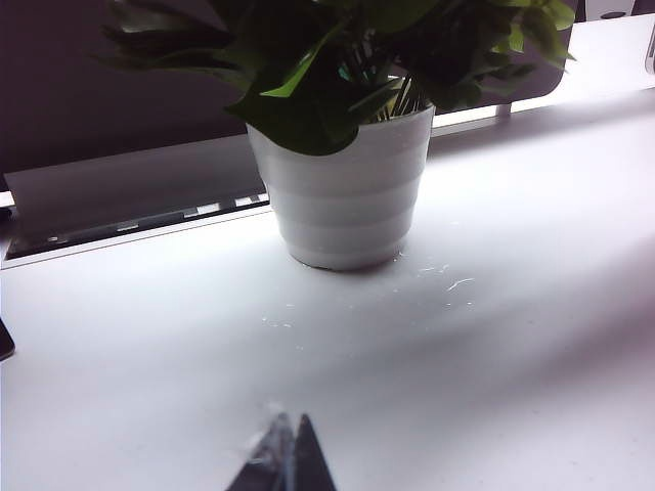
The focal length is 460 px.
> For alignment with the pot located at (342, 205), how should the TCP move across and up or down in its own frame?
11 mm right / 62 mm down
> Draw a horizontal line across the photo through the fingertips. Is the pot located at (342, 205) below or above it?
above
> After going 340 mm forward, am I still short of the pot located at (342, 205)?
nope
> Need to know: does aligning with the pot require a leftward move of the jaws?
nope
